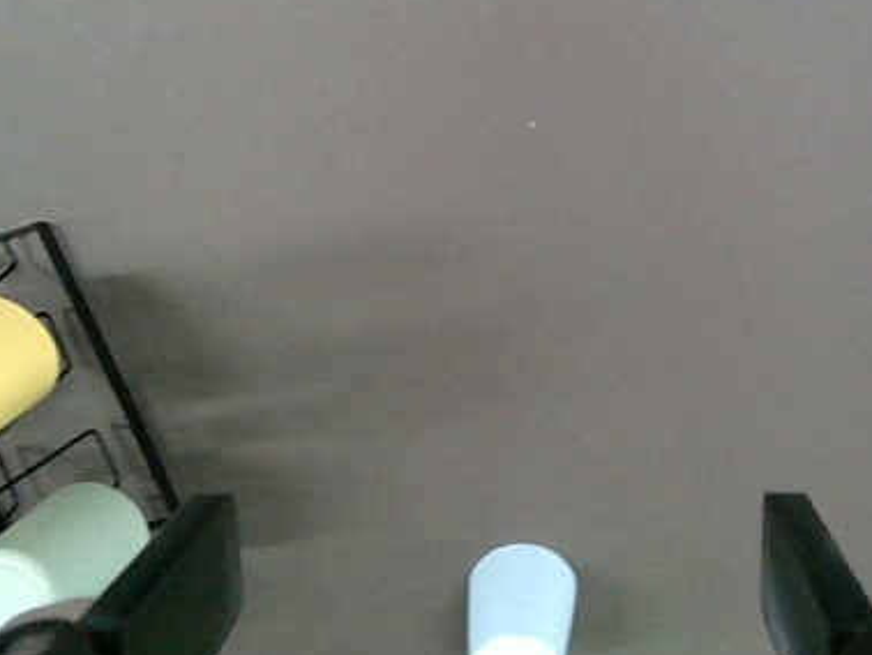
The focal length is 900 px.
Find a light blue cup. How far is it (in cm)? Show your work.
Position in the image: (524, 626)
Opposite edges: (467, 627), (573, 627)
Size in the image = 573 - 467 = 106 px
Physical size: about 7.0 cm
Depth = focal length * physical size / size in the image = 900 * 7.0 / 106 = 59.4 cm
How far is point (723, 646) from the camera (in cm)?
65.4
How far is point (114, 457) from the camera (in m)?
0.618
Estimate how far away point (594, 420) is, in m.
0.605
